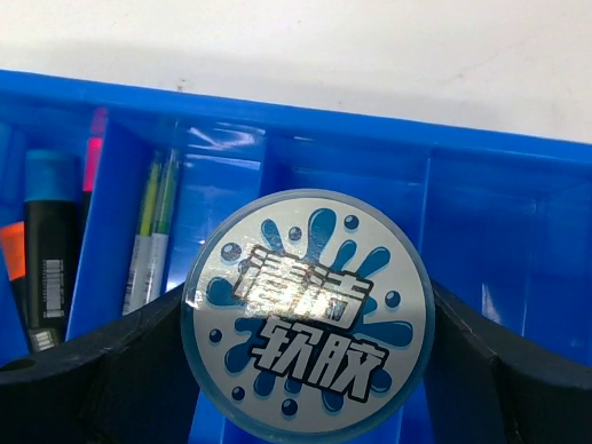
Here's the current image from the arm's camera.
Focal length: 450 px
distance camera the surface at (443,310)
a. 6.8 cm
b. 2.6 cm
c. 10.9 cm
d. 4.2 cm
c.
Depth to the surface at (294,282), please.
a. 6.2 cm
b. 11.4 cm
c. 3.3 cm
b.
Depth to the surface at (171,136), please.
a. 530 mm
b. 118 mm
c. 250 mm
c.
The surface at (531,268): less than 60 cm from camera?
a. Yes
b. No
a.
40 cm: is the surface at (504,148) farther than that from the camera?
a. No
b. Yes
a.
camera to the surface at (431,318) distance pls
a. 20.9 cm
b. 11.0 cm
b.
